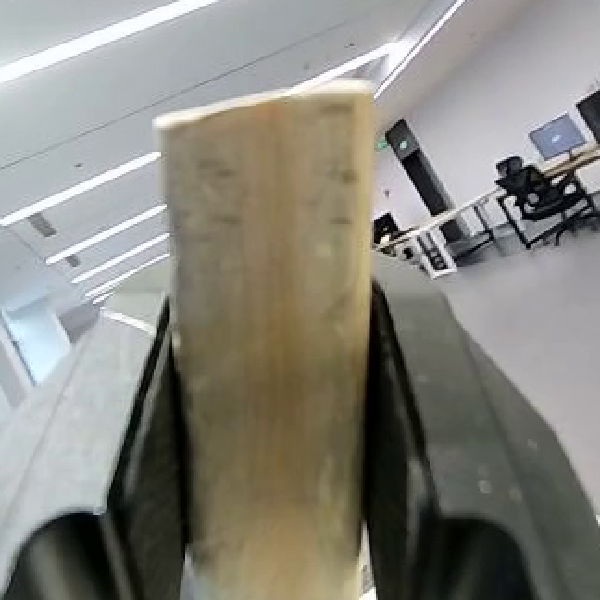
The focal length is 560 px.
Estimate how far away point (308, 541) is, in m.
0.073
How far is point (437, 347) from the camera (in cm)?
6.5
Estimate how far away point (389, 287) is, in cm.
7.3
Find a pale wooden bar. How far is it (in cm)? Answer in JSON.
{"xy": [265, 306], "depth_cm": 6.6}
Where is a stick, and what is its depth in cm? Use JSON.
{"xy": [256, 213], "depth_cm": 6.4}
